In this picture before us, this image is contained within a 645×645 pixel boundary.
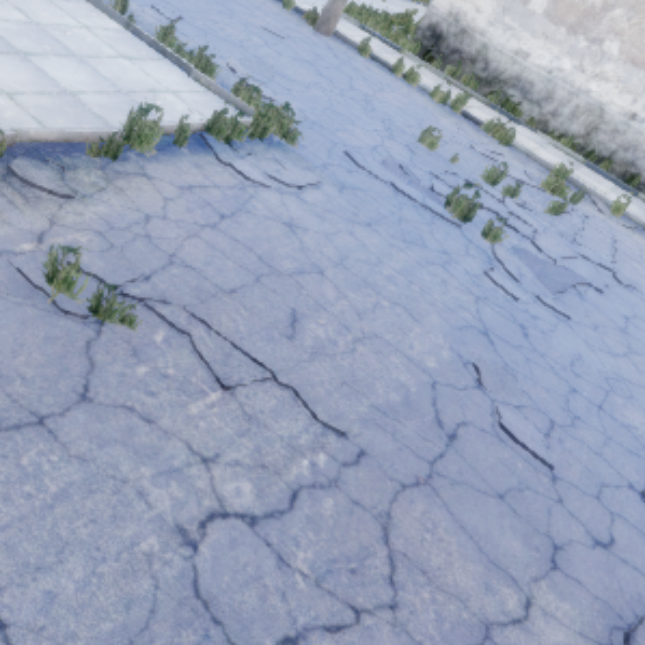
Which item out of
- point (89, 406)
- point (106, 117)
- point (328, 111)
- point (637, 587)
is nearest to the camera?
point (89, 406)

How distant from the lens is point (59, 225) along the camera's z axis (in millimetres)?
5911

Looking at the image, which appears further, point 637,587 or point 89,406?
point 637,587

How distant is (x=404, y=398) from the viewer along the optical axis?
261 inches

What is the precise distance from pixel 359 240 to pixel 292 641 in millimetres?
5746

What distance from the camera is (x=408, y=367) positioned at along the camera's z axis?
7088 millimetres

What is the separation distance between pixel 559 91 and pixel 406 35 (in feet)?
17.0

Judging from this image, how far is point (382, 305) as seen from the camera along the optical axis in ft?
25.8

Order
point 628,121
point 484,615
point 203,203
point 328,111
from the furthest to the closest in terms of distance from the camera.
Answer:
point 628,121
point 328,111
point 203,203
point 484,615

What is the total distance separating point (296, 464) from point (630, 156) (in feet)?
59.0

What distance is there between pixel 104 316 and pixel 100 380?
2.14ft

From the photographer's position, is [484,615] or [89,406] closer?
[89,406]

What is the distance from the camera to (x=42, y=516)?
3684mm

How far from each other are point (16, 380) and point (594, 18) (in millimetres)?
19673

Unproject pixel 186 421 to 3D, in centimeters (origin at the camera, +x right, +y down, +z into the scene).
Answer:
(-100, 71, 488)

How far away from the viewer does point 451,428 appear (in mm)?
6629

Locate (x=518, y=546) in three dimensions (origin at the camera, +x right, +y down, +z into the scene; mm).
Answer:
(1441, 1734, 5787)

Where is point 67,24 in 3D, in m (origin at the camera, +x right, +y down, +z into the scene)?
(-3.94, -4.61, 10.04)

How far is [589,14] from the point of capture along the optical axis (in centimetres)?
1978

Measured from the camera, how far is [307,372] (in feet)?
19.9

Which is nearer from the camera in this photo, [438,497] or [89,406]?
[89,406]

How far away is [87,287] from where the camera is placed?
212 inches

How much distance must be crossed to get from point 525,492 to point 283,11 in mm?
15739
